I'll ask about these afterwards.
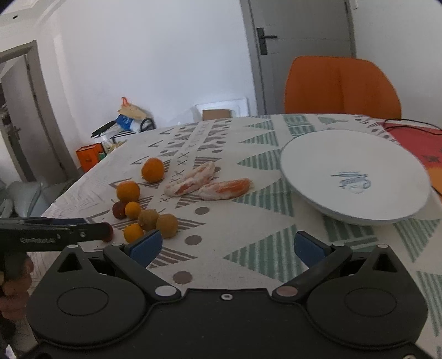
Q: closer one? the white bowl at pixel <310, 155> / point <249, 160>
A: The white bowl at pixel <310, 155>.
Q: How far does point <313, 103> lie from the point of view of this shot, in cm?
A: 65.5 cm.
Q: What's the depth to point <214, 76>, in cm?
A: 158.6 cm.
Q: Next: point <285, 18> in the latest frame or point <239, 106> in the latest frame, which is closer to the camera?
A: Point <285, 18> in the latest frame.
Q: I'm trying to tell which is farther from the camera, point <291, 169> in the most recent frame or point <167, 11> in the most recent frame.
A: Point <167, 11> in the most recent frame.
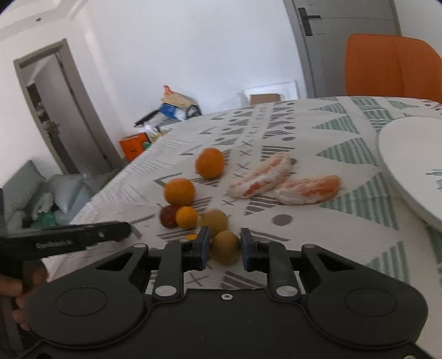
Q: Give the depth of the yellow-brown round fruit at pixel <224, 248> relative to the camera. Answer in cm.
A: 11.9 cm.
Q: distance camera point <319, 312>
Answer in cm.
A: 4.4 cm.
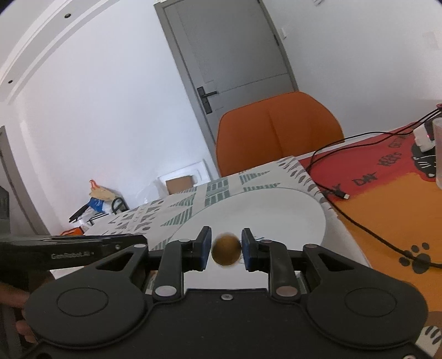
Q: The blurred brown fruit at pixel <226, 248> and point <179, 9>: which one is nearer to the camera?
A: The blurred brown fruit at pixel <226, 248>.
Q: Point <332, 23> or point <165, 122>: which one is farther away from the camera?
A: Point <165, 122>.
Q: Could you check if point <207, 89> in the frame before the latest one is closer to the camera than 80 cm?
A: No.
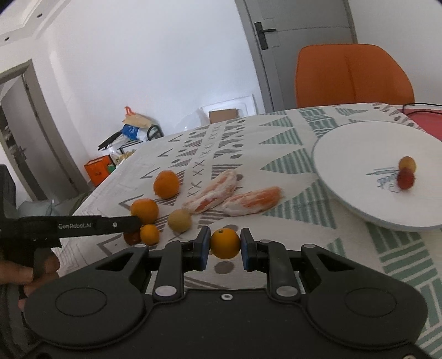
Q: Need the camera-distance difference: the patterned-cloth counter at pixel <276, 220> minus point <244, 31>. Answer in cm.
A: -108.0 cm.
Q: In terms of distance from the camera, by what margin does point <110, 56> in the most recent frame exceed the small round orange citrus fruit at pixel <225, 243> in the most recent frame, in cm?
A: 138.9 cm.
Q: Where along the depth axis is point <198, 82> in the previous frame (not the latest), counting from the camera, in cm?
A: 155.7 cm.
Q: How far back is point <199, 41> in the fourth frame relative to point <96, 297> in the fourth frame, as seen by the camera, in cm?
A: 134.1 cm.
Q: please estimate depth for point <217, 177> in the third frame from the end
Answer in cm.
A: 27.8 cm.
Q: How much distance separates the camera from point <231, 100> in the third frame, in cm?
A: 161.2 cm.
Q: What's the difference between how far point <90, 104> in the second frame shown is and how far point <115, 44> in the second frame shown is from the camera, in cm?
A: 45.6 cm.
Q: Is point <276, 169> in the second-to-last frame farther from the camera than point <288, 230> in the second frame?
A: Yes.
